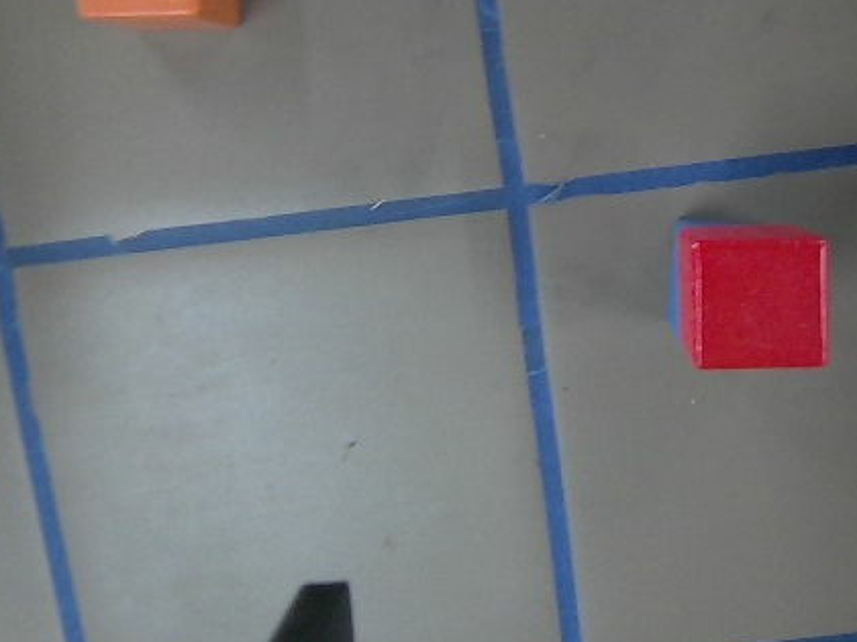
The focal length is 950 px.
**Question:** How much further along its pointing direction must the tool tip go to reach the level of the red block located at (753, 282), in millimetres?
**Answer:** 191

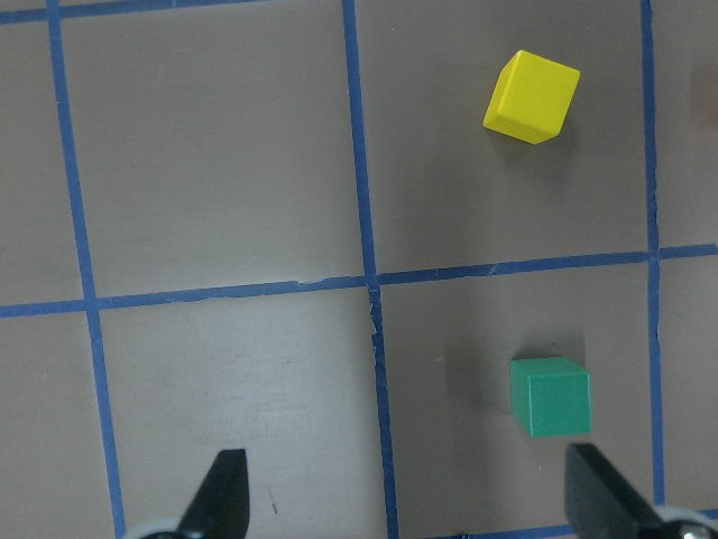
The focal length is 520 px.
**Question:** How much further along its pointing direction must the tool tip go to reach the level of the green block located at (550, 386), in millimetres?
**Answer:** 238

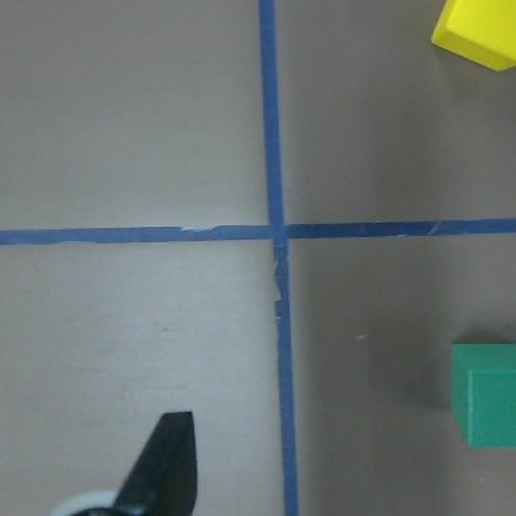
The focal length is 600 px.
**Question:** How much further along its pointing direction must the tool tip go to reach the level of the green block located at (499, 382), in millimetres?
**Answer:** 194

